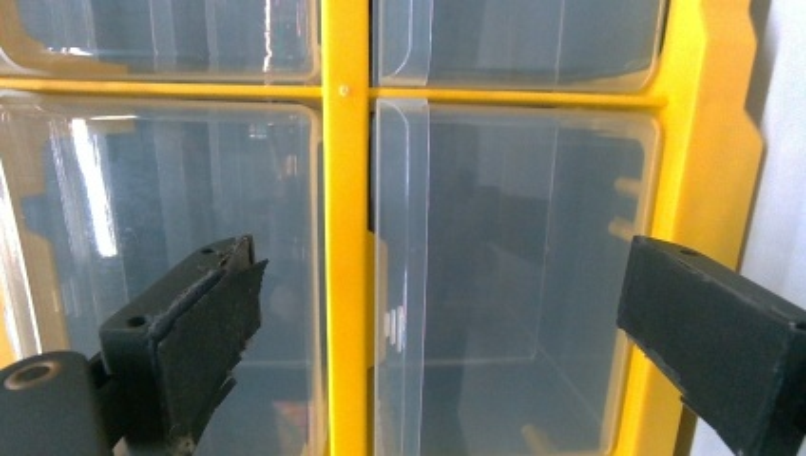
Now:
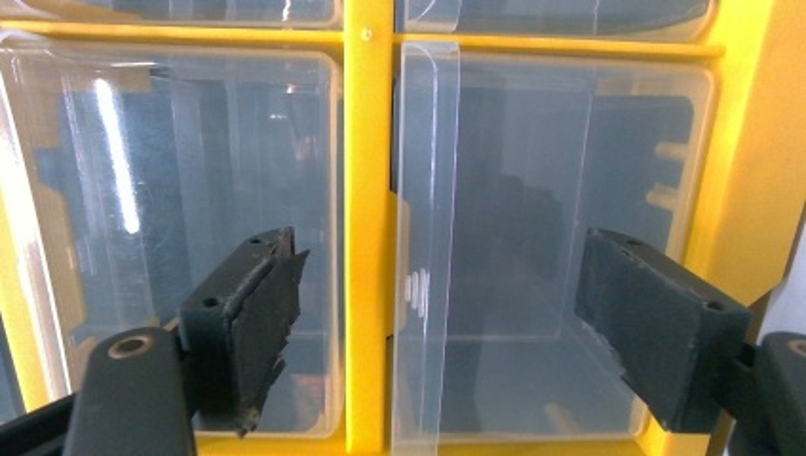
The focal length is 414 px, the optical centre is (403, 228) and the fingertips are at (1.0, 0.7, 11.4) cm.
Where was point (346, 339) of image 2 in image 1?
[329, 368]
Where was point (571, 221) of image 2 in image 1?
[542, 248]
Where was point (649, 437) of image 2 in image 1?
[618, 453]
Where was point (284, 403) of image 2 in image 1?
[267, 434]
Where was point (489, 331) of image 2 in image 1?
[466, 358]
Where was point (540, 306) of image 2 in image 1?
[517, 328]
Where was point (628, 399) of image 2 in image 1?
[598, 419]
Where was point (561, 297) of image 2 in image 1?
[537, 318]
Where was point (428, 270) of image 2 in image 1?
[405, 302]
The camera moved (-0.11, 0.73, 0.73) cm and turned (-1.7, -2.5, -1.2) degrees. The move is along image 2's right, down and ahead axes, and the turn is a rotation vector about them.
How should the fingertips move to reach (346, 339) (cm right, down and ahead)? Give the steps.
Match in image 1: (329, 368)
Lens distortion: small, but the shift is too small to rely on once the turn is undone
Estimated depth: about 12.0 cm
Right of the camera = (x - centre x) * depth / focal length = (346 - 403) * 12.0 / 414 = -1.7 cm
Down from the camera = (y - centre y) * depth / focal length = (339 - 228) * 12.0 / 414 = 3.2 cm
Offset = (right, down, depth) - fingertips = (-1.7, 3.2, 12.0) - (1.0, 0.7, 11.4) = (-2.7, 2.5, 0.6) cm
Is that point where the fingertips would close? no
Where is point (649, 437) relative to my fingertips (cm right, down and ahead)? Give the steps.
Match in image 1: (618, 453)
Lens distortion: small
Corrected for the turn = (618, 453) rotated by (1.7, 2.5, 1.2) degrees = (633, 447)
Shift in x = 633 - 649 = -16 px
Pixels from centre = 633 - 403 = 230 px
Depth = (focal length * move right - pixels from centre * move ahead) / shift = (414 * (-0.11) - 230 * 0.73) / (-16) = (-45.54 - 167.9) / (-16) = -213.44 / (-16) = 13.3 cm
Right of the camera: about 8.0 cm
Down from the camera: about 6.8 cm
Offset = (right, down, depth) - fingertips = (8.0, 6.8, 13.3) - (1.0, 0.7, 11.4) = (7.0, 6.1, 1.9) cm
Is that point where the fingertips would close? no
